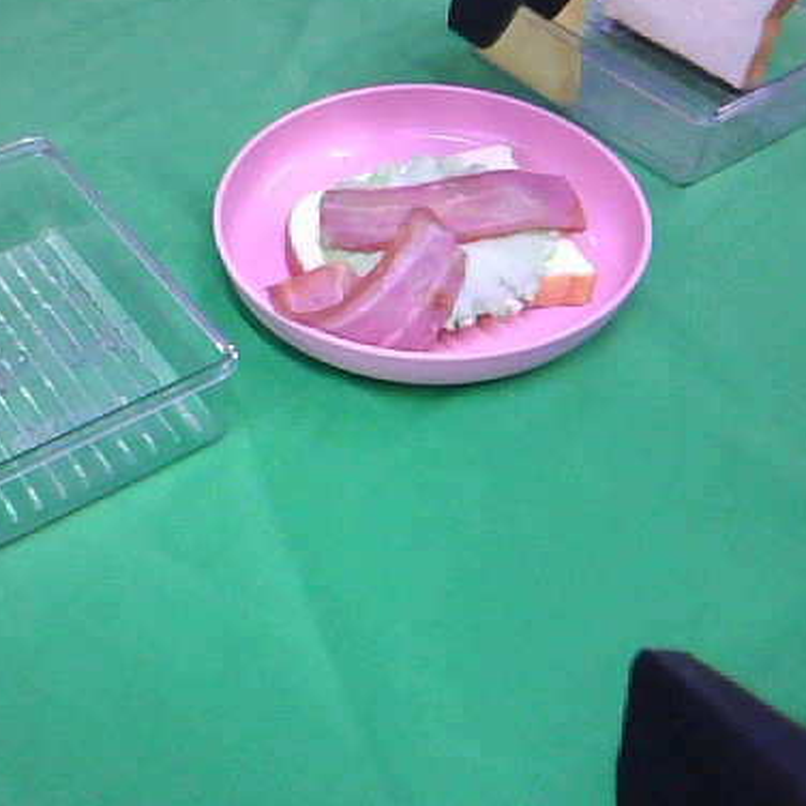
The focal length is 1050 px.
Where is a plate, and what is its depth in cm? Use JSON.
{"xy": [339, 136], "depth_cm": 57.6}
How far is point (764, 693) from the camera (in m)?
0.383
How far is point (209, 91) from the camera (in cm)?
64.0
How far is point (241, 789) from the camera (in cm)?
36.4
